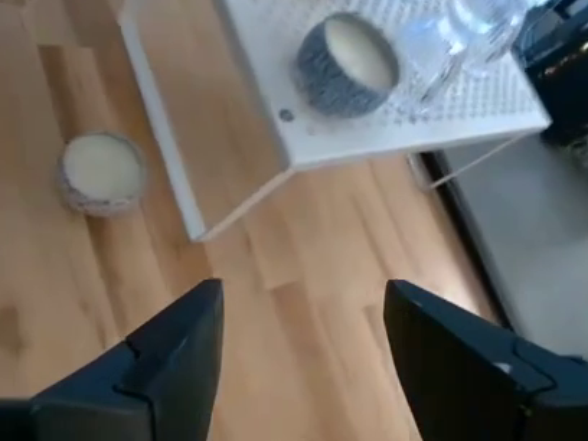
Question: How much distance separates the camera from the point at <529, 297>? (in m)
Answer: Maybe 2.12 m.

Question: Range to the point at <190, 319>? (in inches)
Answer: Approximately 3 in.

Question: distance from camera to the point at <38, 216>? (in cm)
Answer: About 33 cm.

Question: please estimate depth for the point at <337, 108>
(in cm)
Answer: 28 cm from the camera.

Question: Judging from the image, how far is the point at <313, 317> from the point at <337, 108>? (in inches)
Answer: It comes to 8 in.

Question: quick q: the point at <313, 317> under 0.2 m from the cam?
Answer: no

